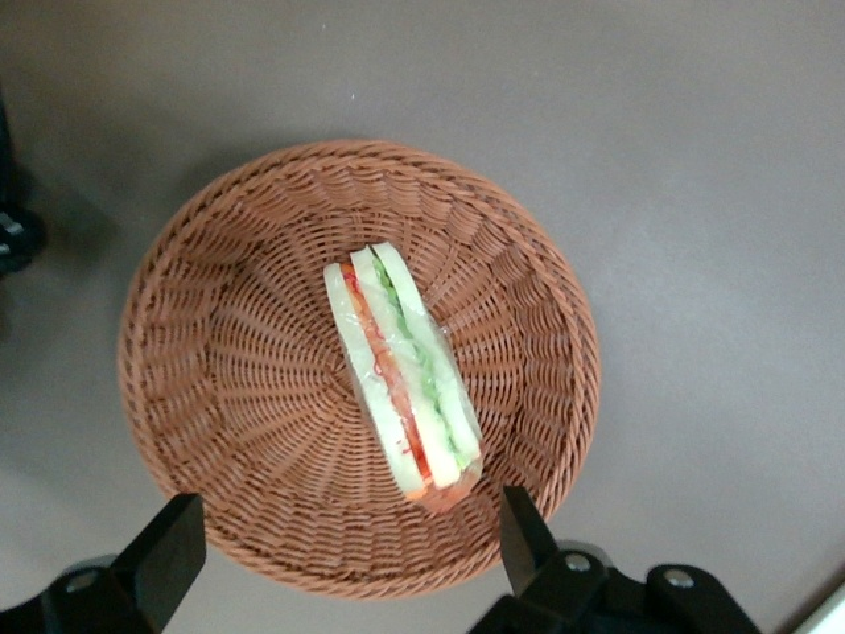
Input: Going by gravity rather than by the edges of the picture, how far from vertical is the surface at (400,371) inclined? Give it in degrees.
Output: 44 degrees
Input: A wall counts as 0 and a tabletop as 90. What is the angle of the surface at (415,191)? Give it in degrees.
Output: 30 degrees
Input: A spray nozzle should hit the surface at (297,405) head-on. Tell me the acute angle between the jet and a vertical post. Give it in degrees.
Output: 6 degrees
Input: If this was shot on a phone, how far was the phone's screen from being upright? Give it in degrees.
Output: 77 degrees
